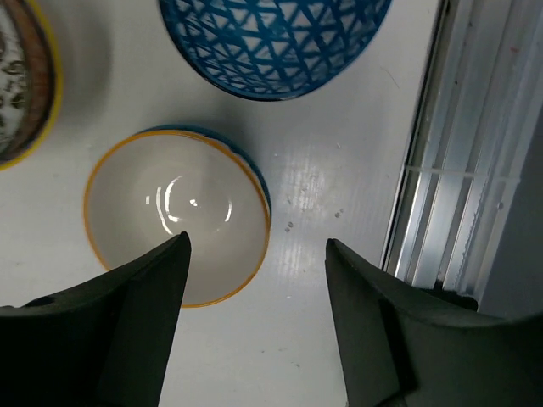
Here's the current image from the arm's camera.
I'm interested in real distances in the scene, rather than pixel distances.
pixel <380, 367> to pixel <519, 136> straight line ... 28 cm
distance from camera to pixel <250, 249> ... 21 cm
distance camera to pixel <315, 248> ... 28 cm
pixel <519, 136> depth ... 27 cm
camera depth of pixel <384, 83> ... 25 cm
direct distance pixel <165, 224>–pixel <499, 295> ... 30 cm
